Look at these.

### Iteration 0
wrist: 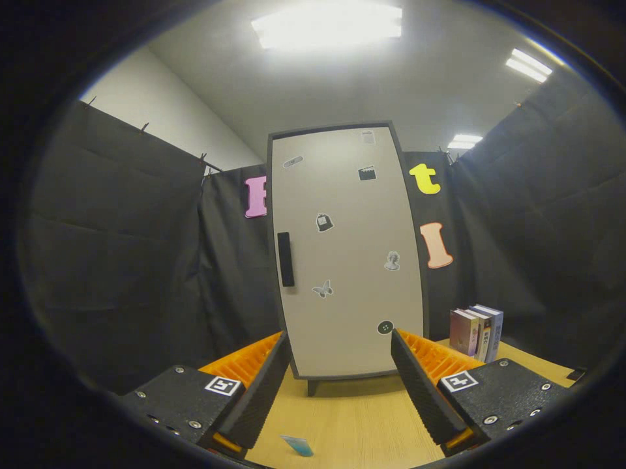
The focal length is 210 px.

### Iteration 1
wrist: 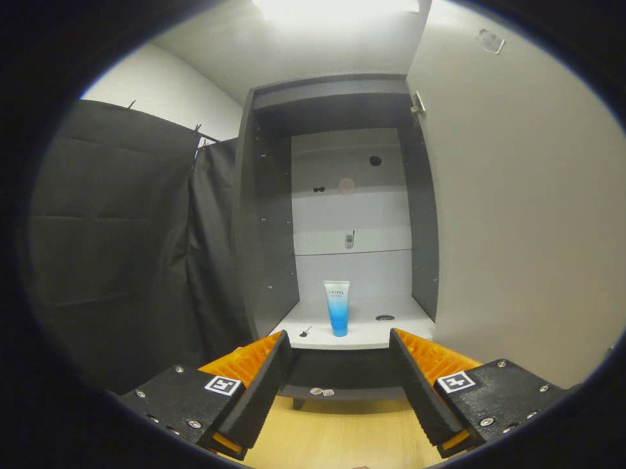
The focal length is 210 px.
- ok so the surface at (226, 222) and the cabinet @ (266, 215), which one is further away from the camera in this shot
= surface at (226, 222)
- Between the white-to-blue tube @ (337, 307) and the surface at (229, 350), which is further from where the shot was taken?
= surface at (229, 350)
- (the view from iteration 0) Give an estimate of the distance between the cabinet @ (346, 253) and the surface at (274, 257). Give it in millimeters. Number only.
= 166
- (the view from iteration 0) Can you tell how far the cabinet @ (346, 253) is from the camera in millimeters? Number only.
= 448
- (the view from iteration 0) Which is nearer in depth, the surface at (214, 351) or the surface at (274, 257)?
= surface at (274, 257)
